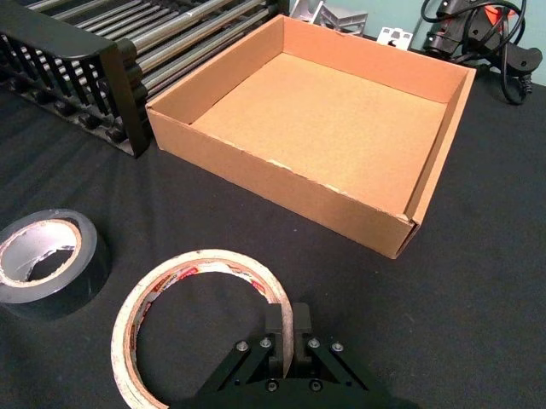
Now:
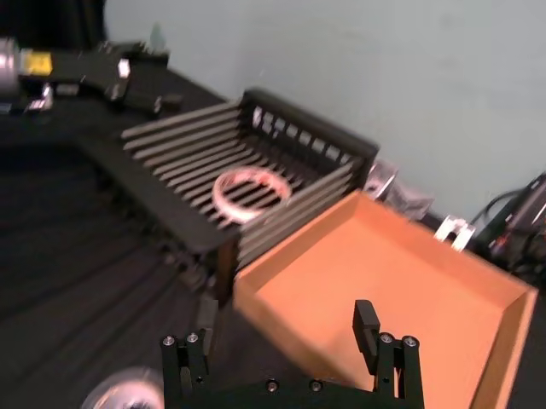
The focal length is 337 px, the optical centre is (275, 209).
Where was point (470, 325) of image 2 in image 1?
[415, 123]
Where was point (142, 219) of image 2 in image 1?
[33, 86]
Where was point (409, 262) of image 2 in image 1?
[347, 81]
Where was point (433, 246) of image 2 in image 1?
[370, 55]
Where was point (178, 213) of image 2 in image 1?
[46, 32]
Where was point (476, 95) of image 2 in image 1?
out of view
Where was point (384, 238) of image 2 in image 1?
[319, 64]
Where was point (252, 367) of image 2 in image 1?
[187, 197]
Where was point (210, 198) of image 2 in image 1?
hidden
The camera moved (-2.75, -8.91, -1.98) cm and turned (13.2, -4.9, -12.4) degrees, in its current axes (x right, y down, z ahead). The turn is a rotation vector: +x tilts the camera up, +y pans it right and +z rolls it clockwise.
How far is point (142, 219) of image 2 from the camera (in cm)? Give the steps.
Same point in image 1: (33, 86)
Lens distortion: small
With the camera's turn undone = (33, 86) rotated by (-13.2, 4.9, 12.4) degrees = (108, 132)
Shift in y = 132 − 219 = -87 px
Pixels from centre = 132 − 209 = -77 px
Depth = (focal length × move down − pixels from centre × move ahead) / shift = (337 × (-8.91) − (-77) × (-1.98)) / (-87) = (-3002.67 − 152.46) / (-87) = -3155.13 / (-87) = 36.3 cm
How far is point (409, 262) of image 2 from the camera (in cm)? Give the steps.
Same point in image 1: (347, 81)
Lens distortion: small
With the camera's turn undone = (347, 81) rotated by (-13.2, 4.9, 12.4) degrees = (390, 182)
Shift in y = 182 − 262 = -80 px
Pixels from centre = 182 − 209 = -27 px
Depth = (focal length × move down − pixels from centre × move ahead) / shift = (337 × (-8.91) − (-27) × (-1.98)) / (-80) = (-3002.67 − 53.46) / (-80) = -3056.13 / (-80) = 38.2 cm
